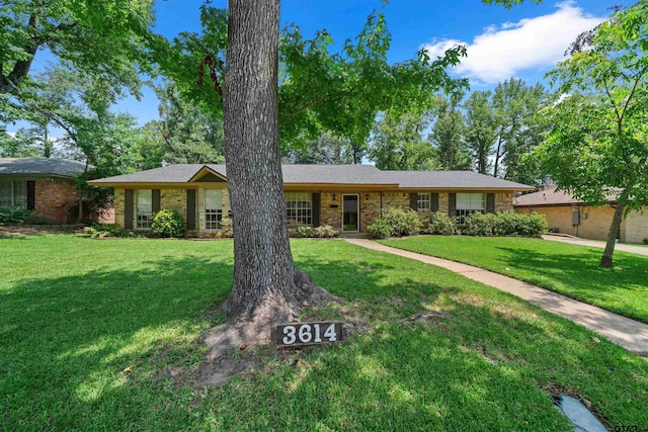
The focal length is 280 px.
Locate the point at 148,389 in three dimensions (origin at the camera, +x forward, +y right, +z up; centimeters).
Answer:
(213, -135, -133)

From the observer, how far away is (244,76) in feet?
10.2

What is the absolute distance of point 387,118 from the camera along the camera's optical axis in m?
27.2

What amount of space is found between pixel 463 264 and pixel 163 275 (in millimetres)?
7166

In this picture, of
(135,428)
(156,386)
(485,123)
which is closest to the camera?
(135,428)

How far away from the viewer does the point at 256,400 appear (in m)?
2.04

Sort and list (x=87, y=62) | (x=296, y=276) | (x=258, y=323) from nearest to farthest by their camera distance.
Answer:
(x=258, y=323)
(x=296, y=276)
(x=87, y=62)

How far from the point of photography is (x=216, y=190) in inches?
500

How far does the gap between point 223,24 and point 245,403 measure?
17.2 ft

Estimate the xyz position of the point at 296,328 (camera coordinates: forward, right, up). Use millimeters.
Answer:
(2600, -261, -1054)

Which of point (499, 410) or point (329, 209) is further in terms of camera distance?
point (329, 209)

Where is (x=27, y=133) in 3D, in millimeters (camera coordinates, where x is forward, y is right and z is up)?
(27266, -29140, 8169)

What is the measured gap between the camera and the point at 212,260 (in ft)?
24.0

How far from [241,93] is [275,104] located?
413 mm

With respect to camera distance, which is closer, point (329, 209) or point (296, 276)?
point (296, 276)

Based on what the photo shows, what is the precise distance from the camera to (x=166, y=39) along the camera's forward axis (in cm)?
445

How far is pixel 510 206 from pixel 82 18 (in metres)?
17.6

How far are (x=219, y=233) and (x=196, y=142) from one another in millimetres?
17365

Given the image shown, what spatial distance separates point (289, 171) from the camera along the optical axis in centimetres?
1533

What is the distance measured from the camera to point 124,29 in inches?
170

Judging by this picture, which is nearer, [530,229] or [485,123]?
[530,229]

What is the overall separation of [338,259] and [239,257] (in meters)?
4.46

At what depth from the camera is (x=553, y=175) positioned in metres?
7.41
